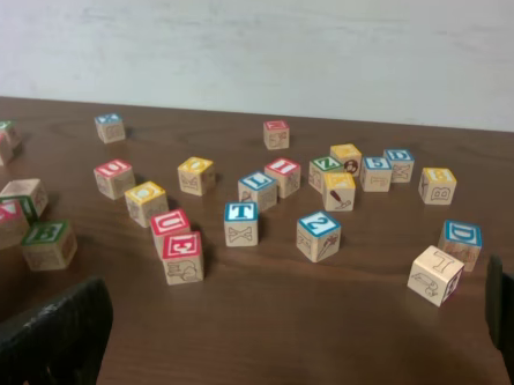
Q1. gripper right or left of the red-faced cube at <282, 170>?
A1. right

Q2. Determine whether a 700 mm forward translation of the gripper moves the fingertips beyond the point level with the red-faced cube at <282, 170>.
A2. yes

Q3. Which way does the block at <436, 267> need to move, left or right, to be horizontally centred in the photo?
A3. left

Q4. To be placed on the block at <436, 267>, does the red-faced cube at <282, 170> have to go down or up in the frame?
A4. down

